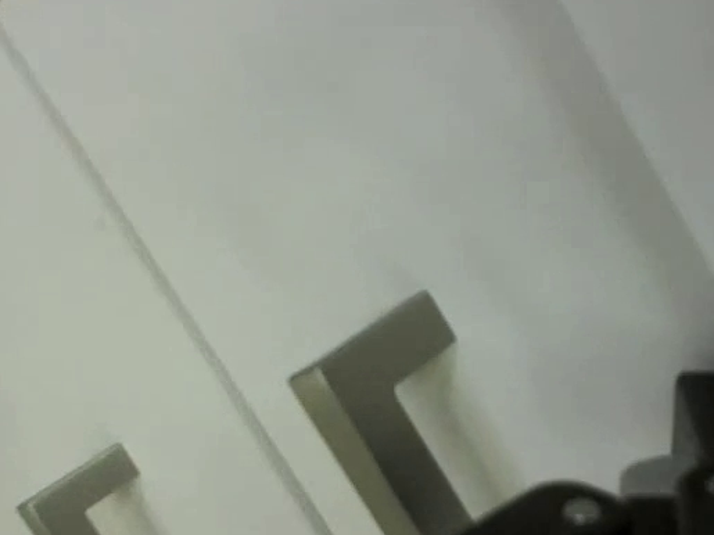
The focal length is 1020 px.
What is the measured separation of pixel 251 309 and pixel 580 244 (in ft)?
0.337

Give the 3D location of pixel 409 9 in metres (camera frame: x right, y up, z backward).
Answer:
(0.010, 0.045, -0.183)

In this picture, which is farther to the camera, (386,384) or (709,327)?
(386,384)

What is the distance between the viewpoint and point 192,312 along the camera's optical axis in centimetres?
27.4

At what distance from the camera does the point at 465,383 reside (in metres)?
0.210

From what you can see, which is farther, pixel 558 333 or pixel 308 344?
pixel 308 344

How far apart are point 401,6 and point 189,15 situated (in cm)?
6.0

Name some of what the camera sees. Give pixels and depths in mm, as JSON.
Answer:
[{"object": "slim metal bar handle", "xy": [373, 395], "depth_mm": 196}, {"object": "top drawer", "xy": [307, 161], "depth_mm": 218}]

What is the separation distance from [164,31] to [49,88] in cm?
5.6

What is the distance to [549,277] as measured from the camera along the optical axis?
7.22 inches

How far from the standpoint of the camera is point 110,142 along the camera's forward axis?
0.268 meters

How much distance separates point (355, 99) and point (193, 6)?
0.150 ft

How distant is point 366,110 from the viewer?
200mm

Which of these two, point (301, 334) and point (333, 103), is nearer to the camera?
point (333, 103)

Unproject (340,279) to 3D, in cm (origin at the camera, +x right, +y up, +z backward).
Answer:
(-0.3, -0.3, -22.5)

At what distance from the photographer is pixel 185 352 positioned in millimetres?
287

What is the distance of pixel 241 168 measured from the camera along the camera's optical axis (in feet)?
0.770

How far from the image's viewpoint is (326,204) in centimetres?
22.0
